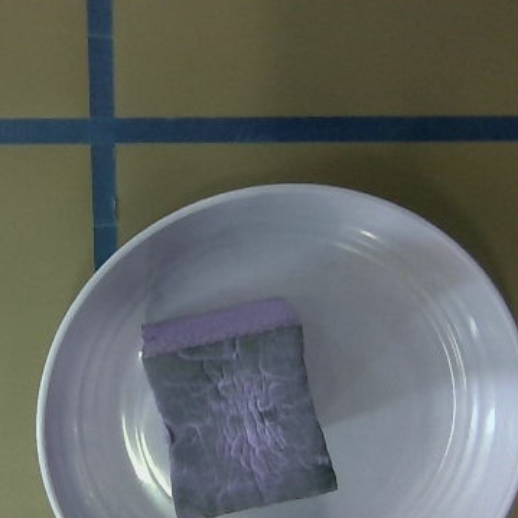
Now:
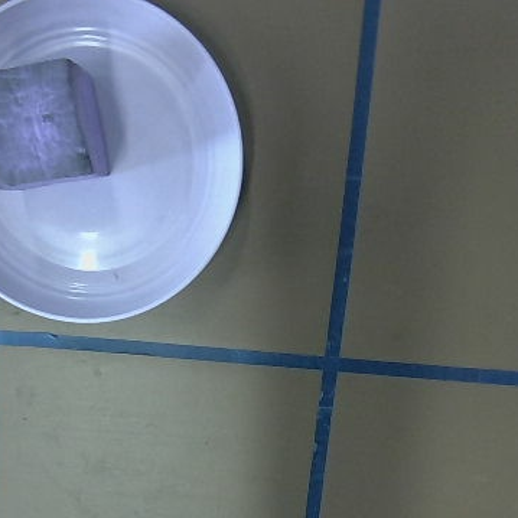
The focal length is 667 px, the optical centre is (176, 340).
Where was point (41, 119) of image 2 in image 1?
[256, 417]
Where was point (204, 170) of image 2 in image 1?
[452, 419]
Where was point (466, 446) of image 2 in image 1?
out of view
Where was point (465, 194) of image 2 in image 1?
out of view
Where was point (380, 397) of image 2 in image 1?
out of view
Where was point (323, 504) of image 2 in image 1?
out of view
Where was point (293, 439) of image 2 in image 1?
out of view
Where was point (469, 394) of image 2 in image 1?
out of view
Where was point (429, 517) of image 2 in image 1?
out of view
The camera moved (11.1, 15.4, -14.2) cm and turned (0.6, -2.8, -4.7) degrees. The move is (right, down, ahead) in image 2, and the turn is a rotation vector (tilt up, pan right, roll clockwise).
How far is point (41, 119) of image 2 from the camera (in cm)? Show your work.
Same point in image 1: (256, 417)
Lens distortion: small
With the camera's turn undone = (256, 417) rotated by (-0.6, 2.8, 4.7) degrees = (282, 432)
Disparity in y = 432 - 119 = 313 px
Pixels from centre = 432 - 340 = 92 px
Depth = (focal length * move down - pixels from centre * move ahead) / disparity = (667 * 15.4 - 92 * (-14.2)) / 313 = (10271.8 - (-1306.4)) / 313 = 11578.2 / 313 = 37.0 cm
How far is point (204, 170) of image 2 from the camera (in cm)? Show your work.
Same point in image 1: (452, 419)
Lens distortion: small
With the camera's turn undone = (452, 419) rotated by (-0.6, 2.8, 4.7) degrees = (483, 452)
Disparity in y = 452 - 170 = 282 px
Pixels from centre = 452 - 340 = 112 px
Depth = (focal length * move down - pixels from centre * move ahead) / disparity = (667 * 15.4 - 112 * (-14.2)) / 282 = (10271.8 - (-1590.4)) / 282 = 11862.2 / 282 = 42.1 cm
